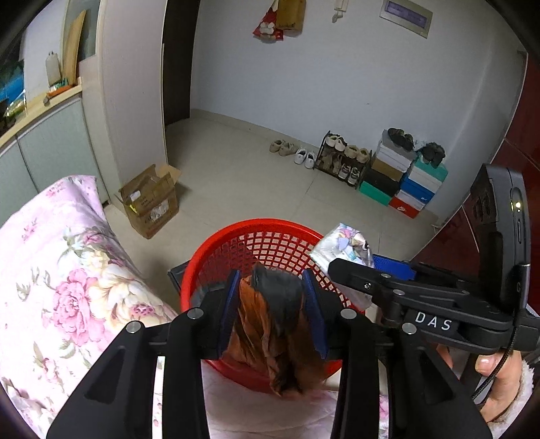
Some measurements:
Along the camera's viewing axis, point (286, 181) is 1.5 m out.
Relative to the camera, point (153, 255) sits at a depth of 0.9 m.
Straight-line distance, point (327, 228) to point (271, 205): 0.4 m.
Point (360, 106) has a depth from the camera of 1.3 m.
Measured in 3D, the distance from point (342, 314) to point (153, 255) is 1.0 m.
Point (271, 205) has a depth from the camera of 1.3 m.
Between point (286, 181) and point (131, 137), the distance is 1.1 m.
